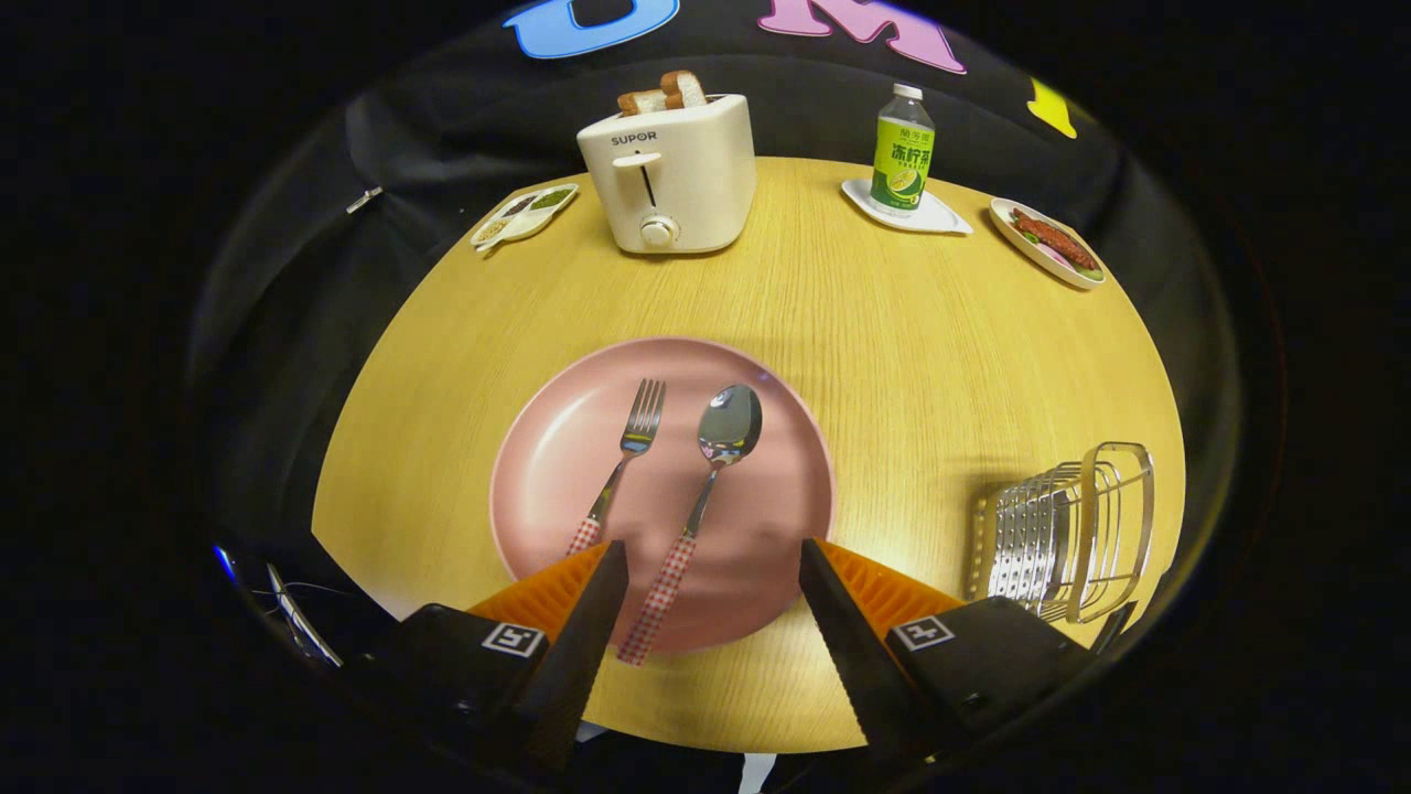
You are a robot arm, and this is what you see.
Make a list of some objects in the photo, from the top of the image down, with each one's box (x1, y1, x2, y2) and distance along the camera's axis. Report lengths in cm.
- white toaster: [577, 95, 756, 253], 22.4 cm
- white divided dish: [842, 179, 973, 235], 31.0 cm
- white divided dish: [472, 183, 579, 251], 39.2 cm
- pink plate: [489, 337, 834, 653], 21.5 cm
- silver fork: [566, 379, 666, 556], 22.3 cm
- silver spoon: [617, 384, 763, 666], 21.7 cm

